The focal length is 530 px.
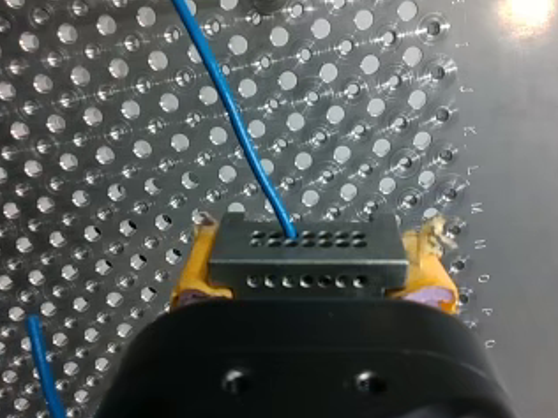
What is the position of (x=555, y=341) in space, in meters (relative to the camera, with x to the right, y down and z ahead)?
(0.169, 0.081, 0.315)

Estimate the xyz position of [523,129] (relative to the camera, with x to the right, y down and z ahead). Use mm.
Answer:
(130, -42, 279)

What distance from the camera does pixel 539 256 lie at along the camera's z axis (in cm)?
30.0

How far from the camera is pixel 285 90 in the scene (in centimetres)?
28.7

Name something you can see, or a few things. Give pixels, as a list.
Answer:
- black connector (302, 253)
- blue cable (233, 103)

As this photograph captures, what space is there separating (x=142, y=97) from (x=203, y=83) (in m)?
0.03

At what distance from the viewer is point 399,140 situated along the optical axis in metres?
0.29

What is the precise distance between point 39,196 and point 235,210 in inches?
4.13

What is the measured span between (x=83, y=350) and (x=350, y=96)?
0.21 m

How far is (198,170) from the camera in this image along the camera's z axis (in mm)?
288

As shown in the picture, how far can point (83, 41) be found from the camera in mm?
270

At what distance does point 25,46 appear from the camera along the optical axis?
272 millimetres

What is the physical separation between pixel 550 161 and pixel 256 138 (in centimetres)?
15.9

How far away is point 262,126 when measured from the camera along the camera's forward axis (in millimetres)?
290

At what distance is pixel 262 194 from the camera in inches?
11.29
